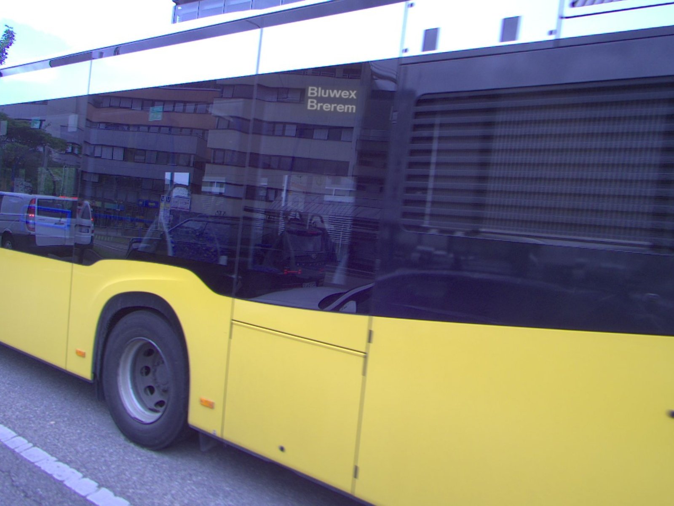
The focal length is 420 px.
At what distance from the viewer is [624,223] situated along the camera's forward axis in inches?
64.4

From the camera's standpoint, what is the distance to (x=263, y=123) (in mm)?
2429

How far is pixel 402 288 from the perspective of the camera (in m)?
1.98

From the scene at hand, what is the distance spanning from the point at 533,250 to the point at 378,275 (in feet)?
2.30

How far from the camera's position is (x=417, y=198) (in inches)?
83.3

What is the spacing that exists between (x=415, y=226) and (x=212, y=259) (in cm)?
177

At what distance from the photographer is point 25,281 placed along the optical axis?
363 centimetres

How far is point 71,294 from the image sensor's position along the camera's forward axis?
3.30 metres

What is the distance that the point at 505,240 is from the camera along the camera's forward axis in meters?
1.83

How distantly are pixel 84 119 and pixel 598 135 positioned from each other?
11.2 feet

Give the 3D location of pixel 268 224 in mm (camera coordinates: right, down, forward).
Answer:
(-889, -362, 5452)

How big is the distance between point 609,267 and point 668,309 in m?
0.23

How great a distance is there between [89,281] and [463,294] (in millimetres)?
2806

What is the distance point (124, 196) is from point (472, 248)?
21.5ft

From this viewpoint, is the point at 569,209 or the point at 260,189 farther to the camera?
the point at 260,189

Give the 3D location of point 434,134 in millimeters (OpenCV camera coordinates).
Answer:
(472, -546, 2015)

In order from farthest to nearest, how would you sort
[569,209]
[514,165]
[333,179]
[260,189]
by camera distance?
[333,179] > [260,189] > [514,165] > [569,209]

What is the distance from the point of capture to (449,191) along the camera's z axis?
1978mm

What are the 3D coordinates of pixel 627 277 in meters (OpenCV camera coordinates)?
(1.08, 0.09, 1.54)

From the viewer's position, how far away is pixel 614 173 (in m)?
1.65

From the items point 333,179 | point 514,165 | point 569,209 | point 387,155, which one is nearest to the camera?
point 569,209

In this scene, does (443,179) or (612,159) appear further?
(443,179)
